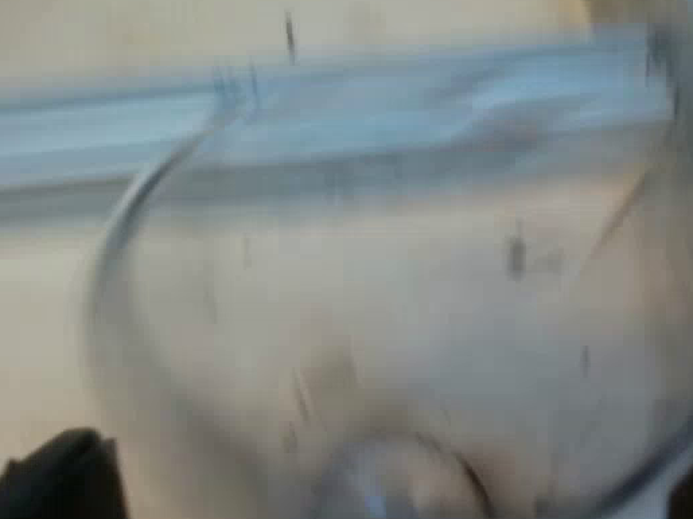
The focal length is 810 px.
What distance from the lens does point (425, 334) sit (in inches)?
7.64

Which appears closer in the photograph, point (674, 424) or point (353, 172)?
point (674, 424)

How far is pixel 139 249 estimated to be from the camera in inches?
8.41

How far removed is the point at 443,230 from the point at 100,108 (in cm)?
9.0

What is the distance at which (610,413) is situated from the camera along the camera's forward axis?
17.9cm

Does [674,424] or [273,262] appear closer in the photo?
[674,424]

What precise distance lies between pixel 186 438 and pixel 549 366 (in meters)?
0.084

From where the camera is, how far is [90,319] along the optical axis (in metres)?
0.202

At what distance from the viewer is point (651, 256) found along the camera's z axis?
202 mm

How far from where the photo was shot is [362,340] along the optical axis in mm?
194

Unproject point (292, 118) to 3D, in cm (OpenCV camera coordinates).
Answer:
(-1.3, -3.4, 20.1)

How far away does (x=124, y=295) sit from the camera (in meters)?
0.206

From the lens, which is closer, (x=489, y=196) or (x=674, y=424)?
(x=674, y=424)

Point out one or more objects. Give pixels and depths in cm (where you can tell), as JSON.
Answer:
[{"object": "aluminium rail", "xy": [338, 120], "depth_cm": 19.9}, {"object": "clear measuring glass", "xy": [405, 362]}]

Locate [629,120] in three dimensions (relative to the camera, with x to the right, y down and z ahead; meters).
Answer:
(0.066, -0.033, 0.193)

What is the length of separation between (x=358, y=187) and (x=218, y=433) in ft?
0.233

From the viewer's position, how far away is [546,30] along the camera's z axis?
0.251 meters

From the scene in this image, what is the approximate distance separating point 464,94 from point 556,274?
1.96 inches
